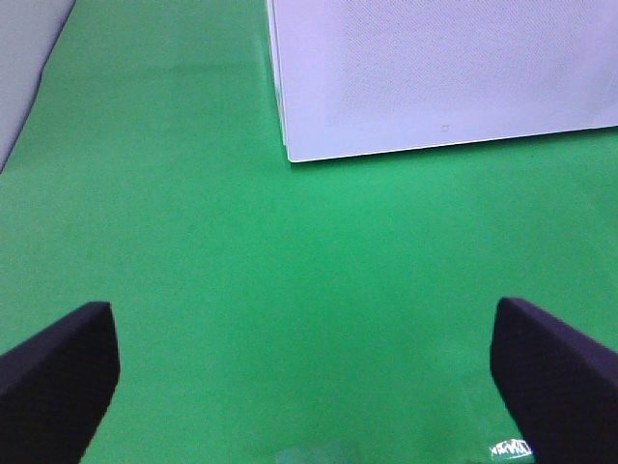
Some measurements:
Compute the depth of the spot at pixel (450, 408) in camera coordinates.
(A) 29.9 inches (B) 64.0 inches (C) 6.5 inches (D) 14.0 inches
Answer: D
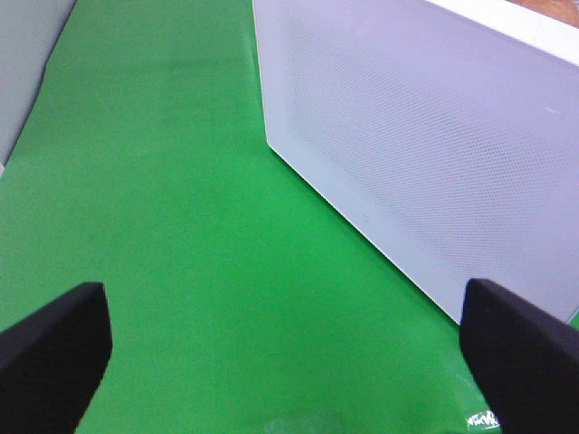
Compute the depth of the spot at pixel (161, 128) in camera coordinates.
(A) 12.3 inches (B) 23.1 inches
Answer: B
